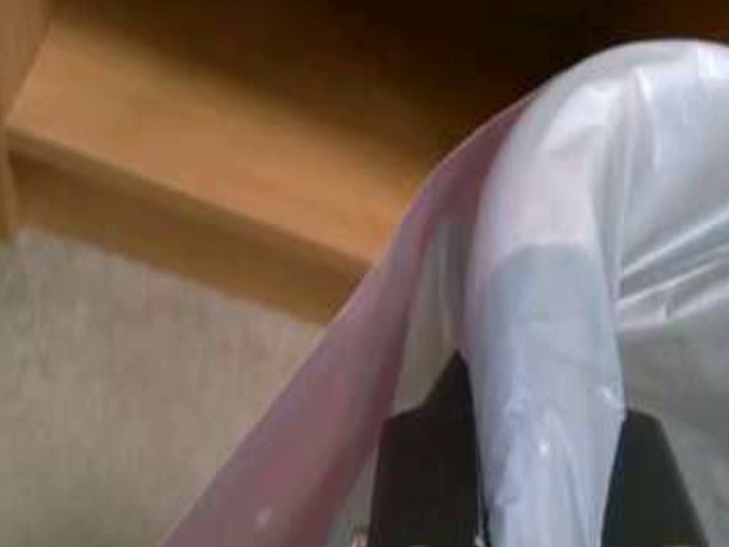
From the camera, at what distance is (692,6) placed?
1.588 feet

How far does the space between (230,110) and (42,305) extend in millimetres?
142

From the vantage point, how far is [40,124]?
0.44 m

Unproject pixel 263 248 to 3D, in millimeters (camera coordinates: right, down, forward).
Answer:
(-60, -10, 472)

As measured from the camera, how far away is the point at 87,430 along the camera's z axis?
430 mm

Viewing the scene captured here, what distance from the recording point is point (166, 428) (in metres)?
0.44

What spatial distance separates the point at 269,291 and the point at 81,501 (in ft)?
0.49

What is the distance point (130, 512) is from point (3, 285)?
0.430 ft

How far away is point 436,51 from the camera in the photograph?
59.3 centimetres

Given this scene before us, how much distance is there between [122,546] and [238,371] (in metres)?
0.11

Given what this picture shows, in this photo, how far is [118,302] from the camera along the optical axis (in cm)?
47.6

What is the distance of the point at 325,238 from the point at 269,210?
3.5cm

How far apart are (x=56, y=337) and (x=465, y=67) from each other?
328 mm

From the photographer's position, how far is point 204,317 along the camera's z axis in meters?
0.49

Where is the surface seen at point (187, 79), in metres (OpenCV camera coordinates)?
(-0.107, -0.088, 0.492)

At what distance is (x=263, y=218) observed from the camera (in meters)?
0.46

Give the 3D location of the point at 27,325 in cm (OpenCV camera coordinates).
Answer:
(-19.2, 2.4, 45.2)

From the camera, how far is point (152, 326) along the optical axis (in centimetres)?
47.5
